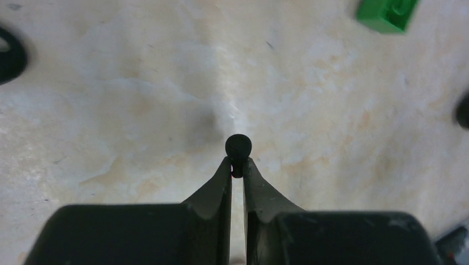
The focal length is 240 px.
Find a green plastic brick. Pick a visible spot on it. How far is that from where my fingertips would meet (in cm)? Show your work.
Where the fingertips would meet: at (238, 163), depth ~ 14.9 cm
Green plastic brick: at (385, 15), depth ~ 16.7 cm
Forward = object depth - fingertip depth = 16.7 - 14.9 = 1.8 cm
Right of the fingertips ~ 10.4 cm
Down from the fingertips ~ -10.2 cm
Straight-line distance = sqrt(forward**2 + right**2 + down**2) = sqrt(1.8**2 + 10.4**2 + (-10.2)**2) = 14.7 cm
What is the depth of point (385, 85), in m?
0.22
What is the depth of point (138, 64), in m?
0.13
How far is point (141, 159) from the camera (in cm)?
15.0
